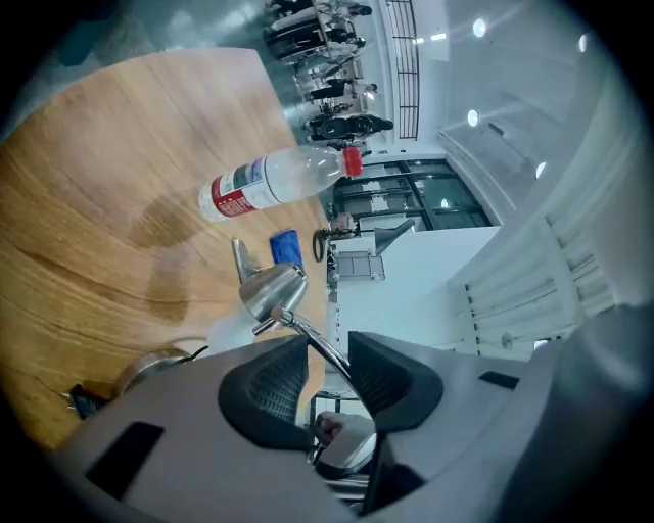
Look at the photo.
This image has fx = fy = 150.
As for the point at (334,143) and the point at (447,284), the farther away is the point at (334,143).
Relative to the camera, the point at (360,184) sits at a depth of 4.5 m.
The distance from the point at (439,275) to the point at (360,184) is 3.5 m.
The depth of the point at (202,256) is 0.2 m.
Between the point at (401,295) and the point at (241,252), the one more in the foreground is the point at (241,252).
Along the camera's viewing axis, the point at (439,275) is 2.6 m out.
